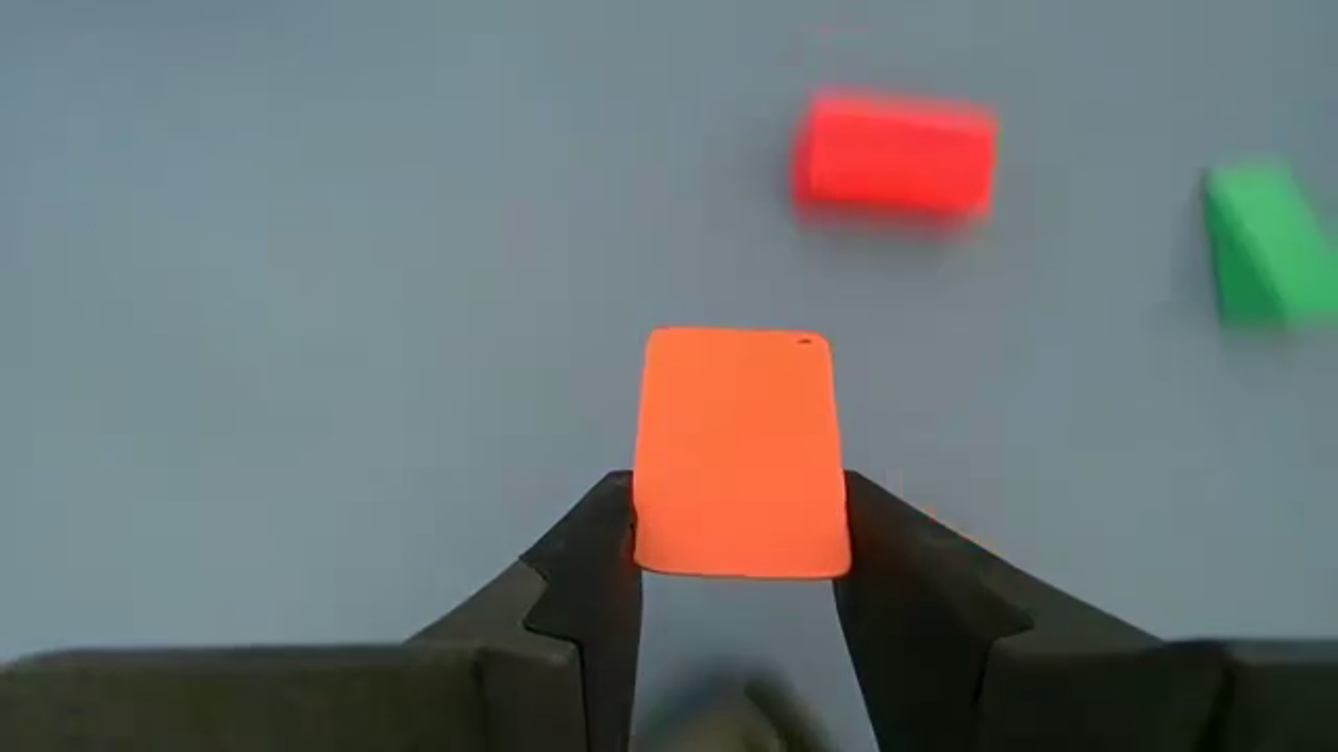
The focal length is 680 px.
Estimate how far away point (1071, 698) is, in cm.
4.8
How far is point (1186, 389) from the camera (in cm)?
25.7
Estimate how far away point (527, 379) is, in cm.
23.8
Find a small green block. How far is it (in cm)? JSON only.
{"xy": [1276, 260], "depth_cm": 24.1}
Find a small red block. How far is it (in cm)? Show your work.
Location: (893, 155)
Endpoints: (796, 144), (994, 165)
Span in pixels = √((994 − 796)² + (165 − 144)²) = 199 px
Actual span ≈ 6.6 cm
Depth = focal length × actual span ÷ span in pixels = 680 × 6.6 ÷ 199 = 22.6 cm
